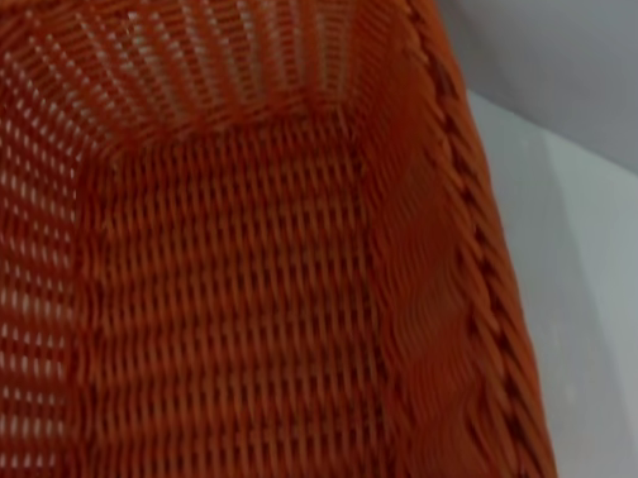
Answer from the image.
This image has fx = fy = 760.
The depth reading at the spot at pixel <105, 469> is 13 inches.
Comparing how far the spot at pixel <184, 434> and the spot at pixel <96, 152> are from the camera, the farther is the spot at pixel <96, 152>.
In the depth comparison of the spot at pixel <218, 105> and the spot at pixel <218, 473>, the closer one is the spot at pixel <218, 473>.
